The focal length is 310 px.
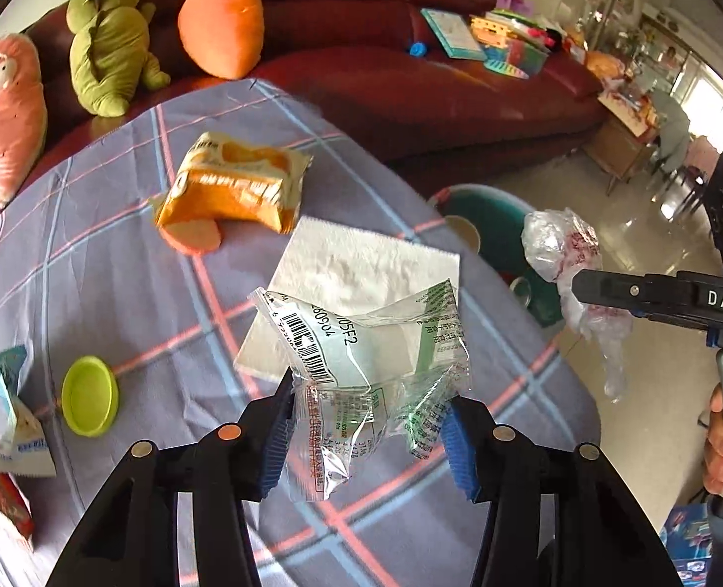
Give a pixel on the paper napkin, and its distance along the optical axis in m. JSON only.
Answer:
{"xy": [353, 269], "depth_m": 0.223}

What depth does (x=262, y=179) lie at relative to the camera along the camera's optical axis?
192 millimetres

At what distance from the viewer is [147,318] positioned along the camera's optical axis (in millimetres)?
185

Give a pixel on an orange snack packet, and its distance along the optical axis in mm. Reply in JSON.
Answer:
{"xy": [234, 185], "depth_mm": 186}

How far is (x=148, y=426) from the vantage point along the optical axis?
0.484ft

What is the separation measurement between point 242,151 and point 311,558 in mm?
287

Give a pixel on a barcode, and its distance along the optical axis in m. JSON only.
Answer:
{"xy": [306, 346], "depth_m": 0.108}

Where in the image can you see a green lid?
(90,394)

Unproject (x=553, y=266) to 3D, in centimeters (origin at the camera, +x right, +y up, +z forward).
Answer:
(10.6, 1.5, 14.5)

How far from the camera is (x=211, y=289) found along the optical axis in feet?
0.67

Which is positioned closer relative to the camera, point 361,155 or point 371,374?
point 371,374

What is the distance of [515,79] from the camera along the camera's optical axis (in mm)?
837

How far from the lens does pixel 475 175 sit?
2.929ft

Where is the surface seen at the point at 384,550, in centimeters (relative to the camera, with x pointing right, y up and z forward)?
(1.3, -14.8, 12.9)

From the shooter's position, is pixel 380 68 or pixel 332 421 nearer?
pixel 332 421

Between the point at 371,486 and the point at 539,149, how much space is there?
129.0cm

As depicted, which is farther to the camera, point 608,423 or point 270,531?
point 608,423

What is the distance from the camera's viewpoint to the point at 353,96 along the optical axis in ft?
1.74

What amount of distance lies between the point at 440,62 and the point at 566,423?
1182 mm

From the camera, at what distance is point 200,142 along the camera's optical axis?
198 mm

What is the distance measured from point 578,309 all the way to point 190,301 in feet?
0.83
